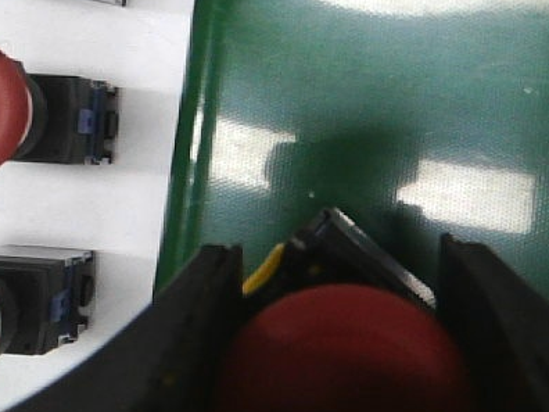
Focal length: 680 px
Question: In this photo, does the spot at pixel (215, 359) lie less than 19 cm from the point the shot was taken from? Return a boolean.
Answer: True

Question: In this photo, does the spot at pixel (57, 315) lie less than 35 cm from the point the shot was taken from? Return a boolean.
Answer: True

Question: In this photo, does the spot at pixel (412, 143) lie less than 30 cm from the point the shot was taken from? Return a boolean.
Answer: True

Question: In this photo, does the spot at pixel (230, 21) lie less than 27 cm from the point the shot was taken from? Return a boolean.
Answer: True

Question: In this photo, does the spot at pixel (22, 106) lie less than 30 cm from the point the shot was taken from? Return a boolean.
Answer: True

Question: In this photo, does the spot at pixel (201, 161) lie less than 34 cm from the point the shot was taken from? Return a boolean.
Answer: True

